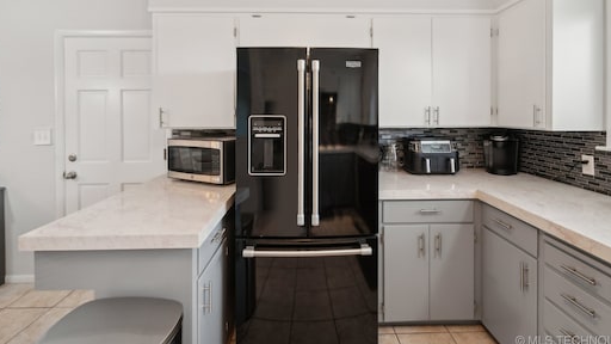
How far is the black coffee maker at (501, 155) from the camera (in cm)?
247.1
